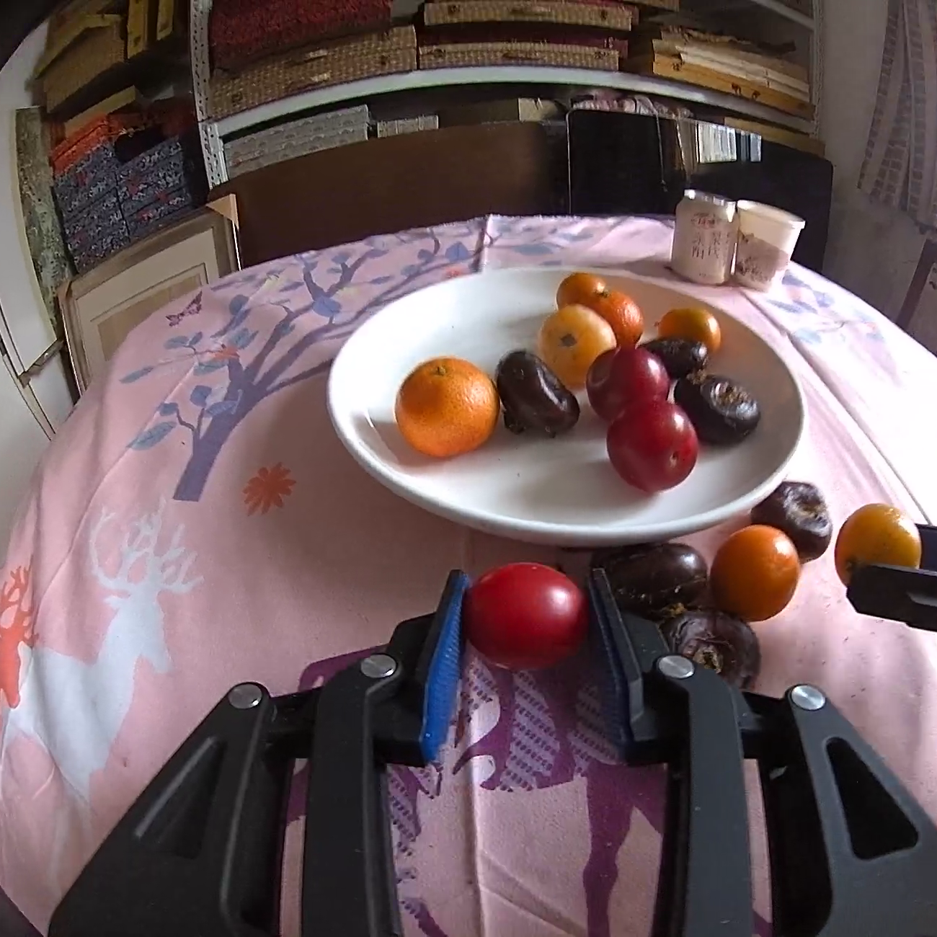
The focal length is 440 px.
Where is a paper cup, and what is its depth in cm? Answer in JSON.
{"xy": [769, 232], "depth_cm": 33.7}
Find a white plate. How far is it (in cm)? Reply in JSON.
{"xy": [537, 489], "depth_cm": 19.1}
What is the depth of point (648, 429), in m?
0.169
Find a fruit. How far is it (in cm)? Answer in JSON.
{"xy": [757, 561], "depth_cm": 13.6}
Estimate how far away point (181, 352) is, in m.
0.325
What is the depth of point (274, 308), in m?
0.362
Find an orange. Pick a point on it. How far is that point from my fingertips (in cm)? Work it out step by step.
Where the fingertips would meet: pixel (524, 590), depth ≈ 13.1 cm
Orange: pixel (445, 404), depth ≈ 18.0 cm
Ahead = object depth − fingertip depth = 18.0 − 13.1 = 4.9 cm
Right of the fingertips ≈ -3.3 cm
Down from the fingertips ≈ -6.4 cm
Distance = √(ahead² + right² + down²) = √(4.9² + (-3.3)² + (-6.4)²) = 8.7 cm
